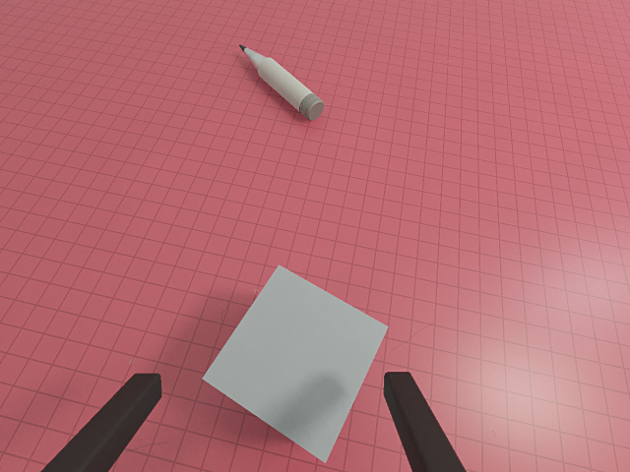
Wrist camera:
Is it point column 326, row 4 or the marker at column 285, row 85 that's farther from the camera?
point column 326, row 4

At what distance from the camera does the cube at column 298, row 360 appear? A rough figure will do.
12 centimeters

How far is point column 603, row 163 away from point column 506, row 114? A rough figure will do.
8 centimeters

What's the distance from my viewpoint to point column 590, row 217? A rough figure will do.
21 centimeters

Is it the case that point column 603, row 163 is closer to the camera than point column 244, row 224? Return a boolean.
false

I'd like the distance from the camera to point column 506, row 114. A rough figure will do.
25 centimeters

